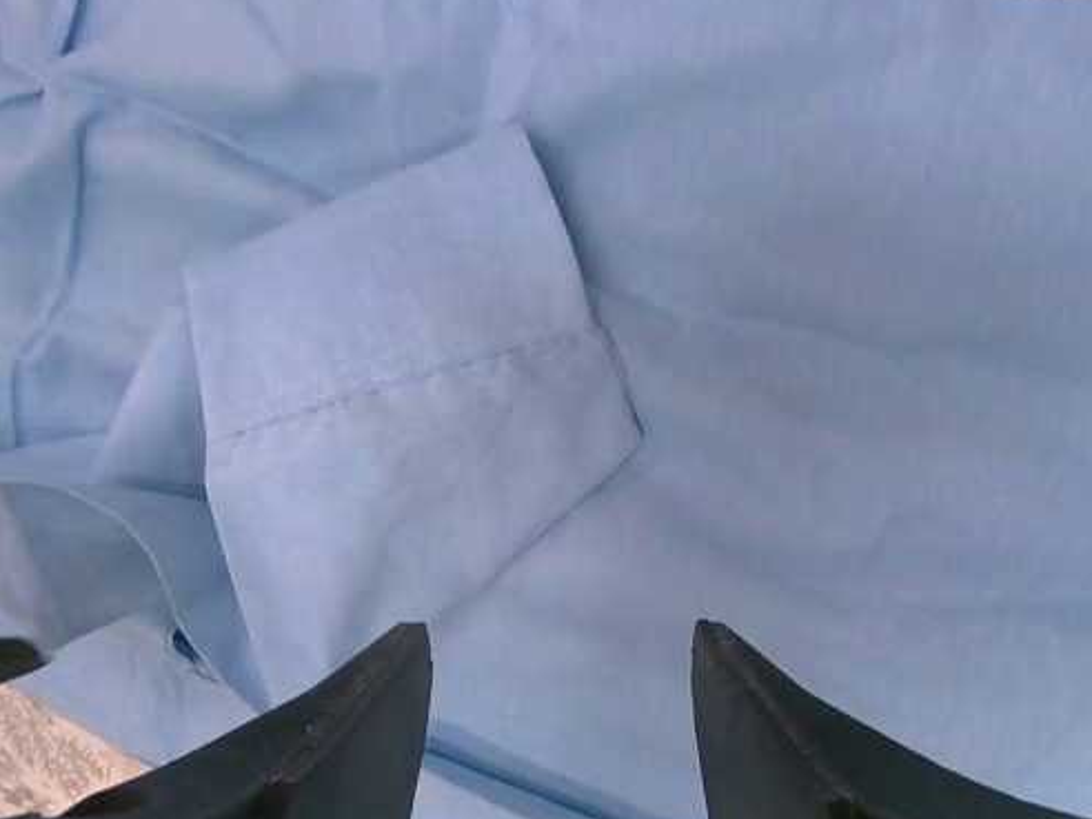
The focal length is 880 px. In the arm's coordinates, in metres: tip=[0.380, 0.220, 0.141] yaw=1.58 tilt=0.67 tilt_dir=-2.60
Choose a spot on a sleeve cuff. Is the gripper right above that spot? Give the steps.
Sleeve cuff: at (391, 387)
Spot straight below the gripper: (720, 475)
Error right in the image ~ -0.078 m
Error up in the image ~ 0.029 m
Image right, in the arm's axes = (cos(yaw), sin(yaw)) = (cos(1.58), sin(1.58)) = (-0.009, 1.000)
Image up, in the arm's axes = (-sin(yaw), cos(yaw)) = (-1.000, -0.009)
Move = error right * image right + error up * image up = -0.078 * (-0.009, 1.000) + 0.029 * (-1.000, -0.009) = (-0.028, -0.078) m
Goal = tip + move = (0.380, 0.220) + (-0.028, -0.078) = (0.352, 0.142) m
Distance to move = sqrt((-0.028)**2 + (-0.078)**2) = 0.083 m
Lined up (within 0.02 m)? 0.083 >= 0.02, so no
